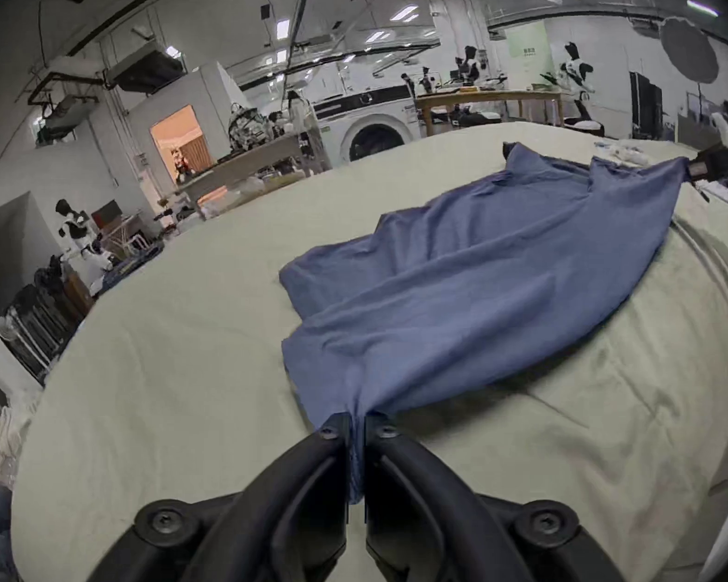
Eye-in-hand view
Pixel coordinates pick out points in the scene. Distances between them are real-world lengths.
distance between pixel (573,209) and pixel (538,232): 0.079 m
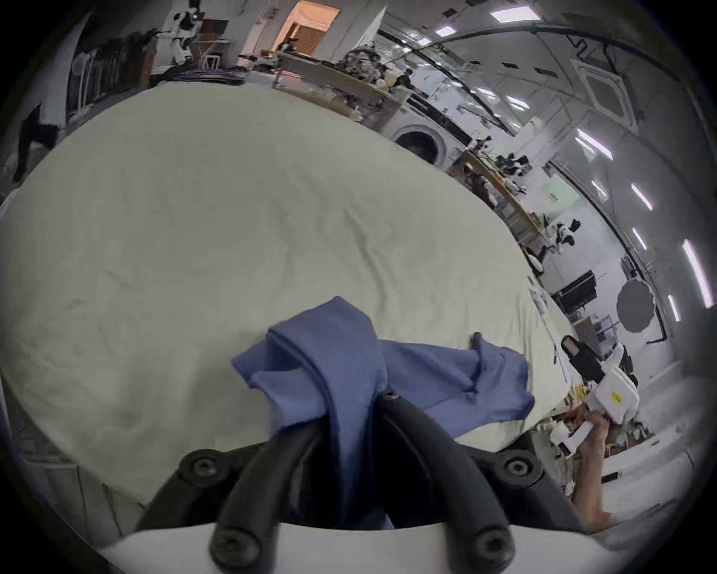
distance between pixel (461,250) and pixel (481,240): 0.240 m
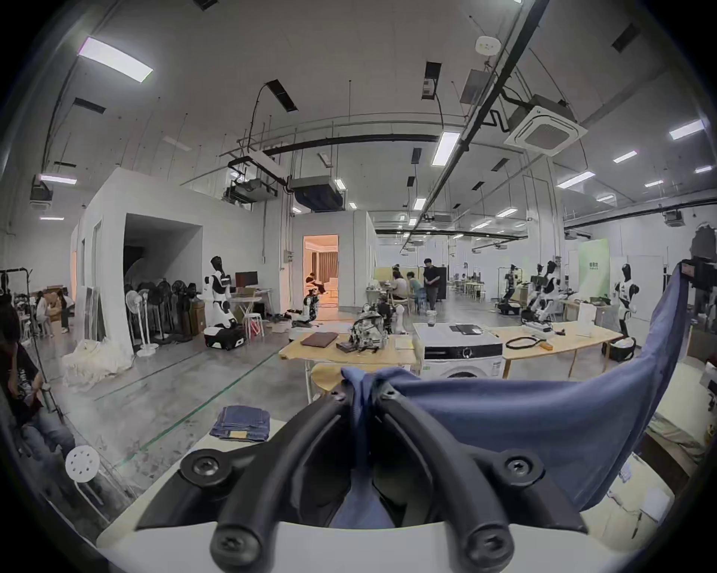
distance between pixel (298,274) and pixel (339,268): 1.278 m
